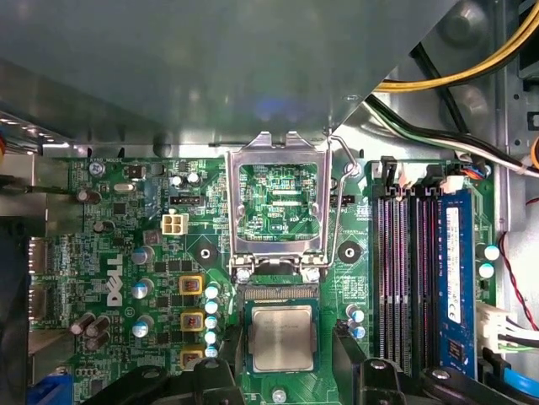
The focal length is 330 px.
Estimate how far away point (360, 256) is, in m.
0.178
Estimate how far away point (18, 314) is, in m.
0.118
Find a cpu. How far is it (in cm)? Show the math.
Location: (283, 337)
Endpoints: (280, 307), (281, 372)
Size in pixels = √((281 - 280)² + (372 - 307)²) = 65 px
Actual size ≈ 3.3 cm
Depth = focal length · actual size / size in pixels = 330 · 3.3 / 65 = 16.8 cm
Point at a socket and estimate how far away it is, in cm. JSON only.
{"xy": [283, 294], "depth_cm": 17.1}
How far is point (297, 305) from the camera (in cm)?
16.9
